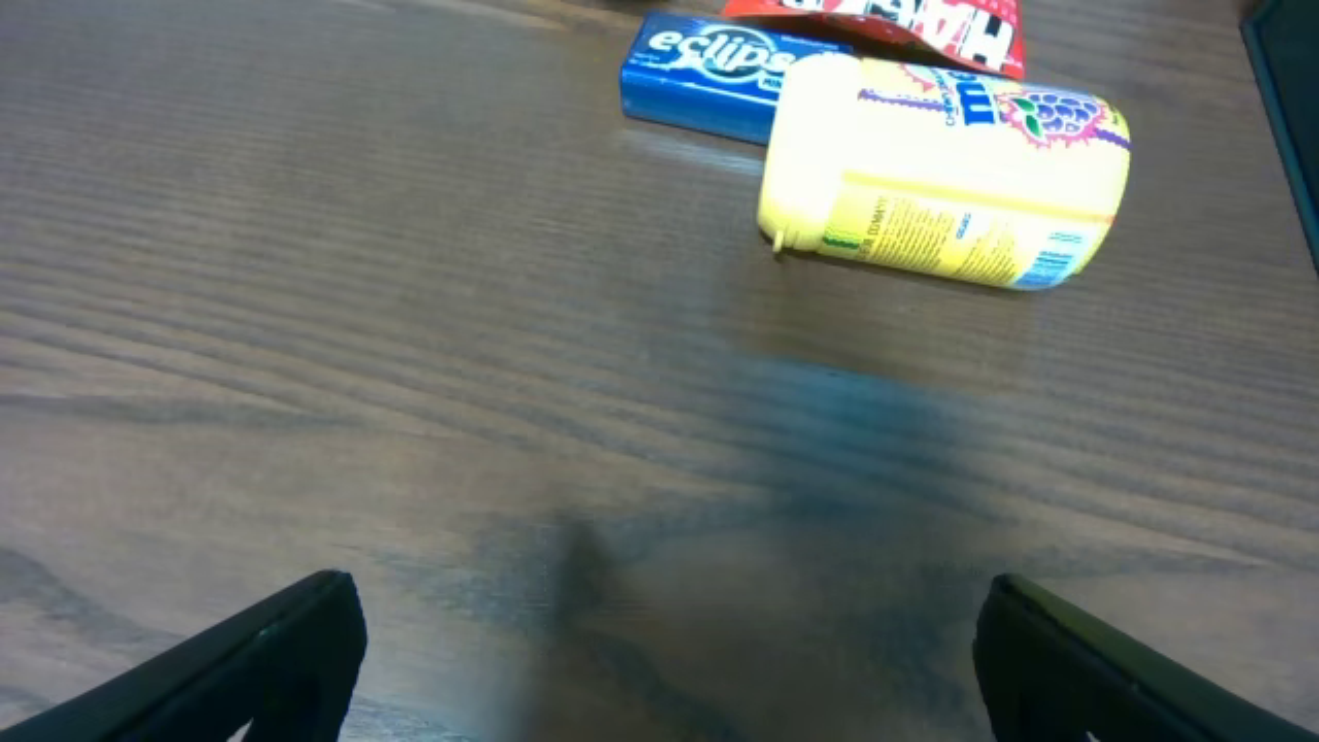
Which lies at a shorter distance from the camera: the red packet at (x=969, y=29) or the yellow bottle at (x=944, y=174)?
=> The yellow bottle.
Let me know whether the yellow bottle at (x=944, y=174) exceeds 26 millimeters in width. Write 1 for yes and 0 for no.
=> 1
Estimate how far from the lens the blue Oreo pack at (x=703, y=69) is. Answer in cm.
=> 23.0 centimeters.
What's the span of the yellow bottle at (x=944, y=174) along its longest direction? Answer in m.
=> 0.092 meters.
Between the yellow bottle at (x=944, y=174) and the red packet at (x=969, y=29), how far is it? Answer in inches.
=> 4.4 inches.
